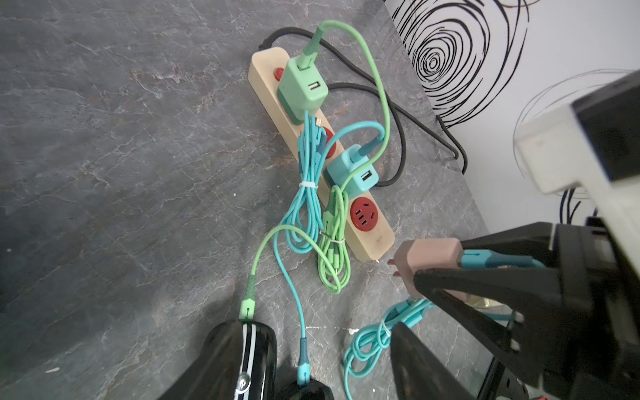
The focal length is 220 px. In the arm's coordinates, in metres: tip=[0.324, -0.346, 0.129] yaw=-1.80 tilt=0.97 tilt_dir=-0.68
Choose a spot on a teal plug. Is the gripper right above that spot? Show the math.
Teal plug: at (350, 160)
Spot straight below the gripper: (248, 313)
Offset right in the picture ≈ 0.062 m
Offset up in the picture ≈ 0.118 m
Picture right, in the arm's axes = (cos(yaw), sin(yaw)) = (cos(-1.80), sin(-1.80)) = (-0.227, -0.974)
Picture up, in the arm's axes = (-sin(yaw), cos(yaw)) = (0.974, -0.227)
Move = offset right * picture right + offset up * picture up = 0.062 * (-0.227, -0.974) + 0.118 * (0.974, -0.227) = (0.101, -0.087) m
New position = tip + move = (0.324, -0.346) + (0.101, -0.087) = (0.425, -0.433) m
Length of the move = sqrt(0.101^2 + (-0.087)^2) = 0.133 m
Lined up (within 0.02 m)? 0.133 >= 0.02, so no
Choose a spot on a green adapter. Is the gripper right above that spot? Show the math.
Green adapter: at (303, 90)
Spot straight below the gripper: (248, 313)
Offset right in the picture ≈ 0.012 m
Offset up in the picture ≈ 0.168 m
Picture right, in the arm's axes = (cos(yaw), sin(yaw)) = (cos(-1.80), sin(-1.80)) = (-0.227, -0.974)
Picture up, in the arm's axes = (-sin(yaw), cos(yaw)) = (0.974, -0.227)
Move = offset right * picture right + offset up * picture up = 0.012 * (-0.227, -0.974) + 0.168 * (0.974, -0.227) = (0.161, -0.050) m
New position = tip + move = (0.324, -0.346) + (0.161, -0.050) = (0.485, -0.396) m
Length of the move = sqrt(0.161^2 + (-0.050)^2) = 0.169 m
Lined up (within 0.02 m)? 0.169 >= 0.02, so no
